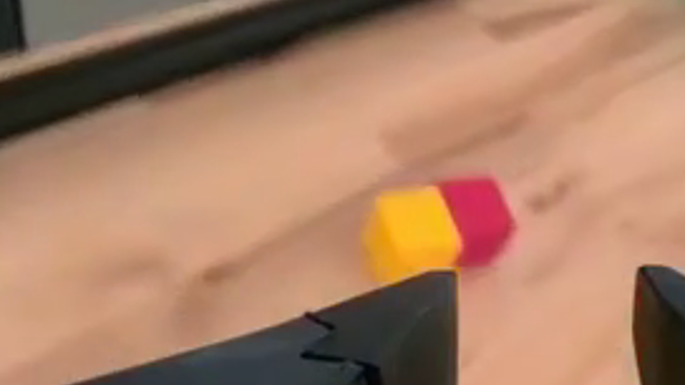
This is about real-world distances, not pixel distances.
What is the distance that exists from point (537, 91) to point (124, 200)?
0.233 m

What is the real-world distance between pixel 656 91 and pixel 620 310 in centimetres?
17.2

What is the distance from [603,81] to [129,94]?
0.882ft

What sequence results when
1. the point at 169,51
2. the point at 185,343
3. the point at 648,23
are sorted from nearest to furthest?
the point at 185,343 < the point at 169,51 < the point at 648,23

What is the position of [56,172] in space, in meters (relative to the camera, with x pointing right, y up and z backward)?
(-0.118, 0.009, -0.364)

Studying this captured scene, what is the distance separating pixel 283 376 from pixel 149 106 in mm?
345

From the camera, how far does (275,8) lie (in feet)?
1.443

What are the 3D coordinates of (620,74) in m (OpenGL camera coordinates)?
(0.172, 0.073, -0.485)

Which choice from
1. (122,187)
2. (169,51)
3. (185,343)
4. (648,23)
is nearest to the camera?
(185,343)

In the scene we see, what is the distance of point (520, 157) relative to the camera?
16.70 inches

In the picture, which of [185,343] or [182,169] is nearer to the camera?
[185,343]

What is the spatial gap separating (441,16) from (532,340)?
21.6cm

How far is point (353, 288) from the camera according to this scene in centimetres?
35.5

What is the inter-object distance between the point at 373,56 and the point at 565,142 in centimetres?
11.5

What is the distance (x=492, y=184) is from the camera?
367 mm

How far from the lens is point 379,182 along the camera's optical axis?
0.394 metres

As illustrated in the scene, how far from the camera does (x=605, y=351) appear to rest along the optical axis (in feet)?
1.177

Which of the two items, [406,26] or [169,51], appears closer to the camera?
[169,51]

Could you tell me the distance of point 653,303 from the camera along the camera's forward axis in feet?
0.297

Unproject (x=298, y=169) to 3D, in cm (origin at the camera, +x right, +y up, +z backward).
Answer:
(-1.9, 1.1, -39.0)

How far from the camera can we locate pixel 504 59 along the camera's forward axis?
47.3 centimetres

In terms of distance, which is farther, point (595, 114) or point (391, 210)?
point (595, 114)

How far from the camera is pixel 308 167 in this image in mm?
393
